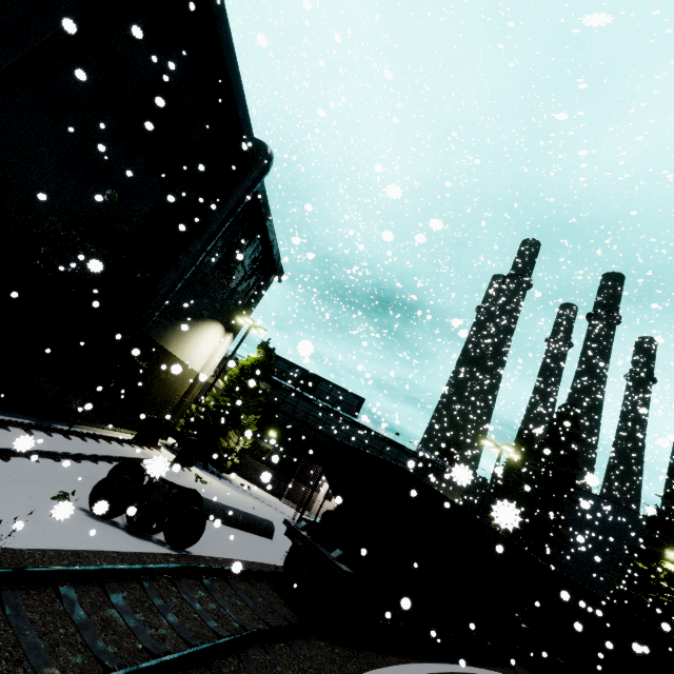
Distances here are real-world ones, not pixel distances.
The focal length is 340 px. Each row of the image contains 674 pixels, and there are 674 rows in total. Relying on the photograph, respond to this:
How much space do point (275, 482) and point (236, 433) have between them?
19.6 ft

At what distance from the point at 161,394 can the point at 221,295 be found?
7512 mm

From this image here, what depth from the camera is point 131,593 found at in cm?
591

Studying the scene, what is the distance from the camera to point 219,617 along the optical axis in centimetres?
661

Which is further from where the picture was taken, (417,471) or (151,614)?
(417,471)

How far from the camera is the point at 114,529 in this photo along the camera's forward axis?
8031 mm

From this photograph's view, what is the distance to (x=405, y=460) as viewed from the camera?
26.5 m

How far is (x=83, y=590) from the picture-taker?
5.37m

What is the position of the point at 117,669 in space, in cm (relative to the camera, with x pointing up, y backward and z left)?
(-414, -420, 274)

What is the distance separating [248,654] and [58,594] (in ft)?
10.5

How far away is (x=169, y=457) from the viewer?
18453 mm

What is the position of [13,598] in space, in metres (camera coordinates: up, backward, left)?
(-3.46, -4.46, 4.29)

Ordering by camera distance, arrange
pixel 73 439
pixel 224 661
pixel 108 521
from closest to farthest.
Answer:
pixel 224 661, pixel 108 521, pixel 73 439

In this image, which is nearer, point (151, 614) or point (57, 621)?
point (57, 621)

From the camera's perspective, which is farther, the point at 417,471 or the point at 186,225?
the point at 417,471

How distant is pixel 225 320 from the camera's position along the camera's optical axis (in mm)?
25312

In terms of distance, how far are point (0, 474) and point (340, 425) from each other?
71.1 ft

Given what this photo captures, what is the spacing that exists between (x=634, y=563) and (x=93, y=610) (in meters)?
37.3

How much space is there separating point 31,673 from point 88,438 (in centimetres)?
1212

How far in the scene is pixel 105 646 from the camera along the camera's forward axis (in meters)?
4.57

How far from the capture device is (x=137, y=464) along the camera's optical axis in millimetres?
10438

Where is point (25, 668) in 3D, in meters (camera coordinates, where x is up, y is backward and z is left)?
(-3.70, -3.76, 3.47)

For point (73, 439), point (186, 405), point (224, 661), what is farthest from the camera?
point (186, 405)
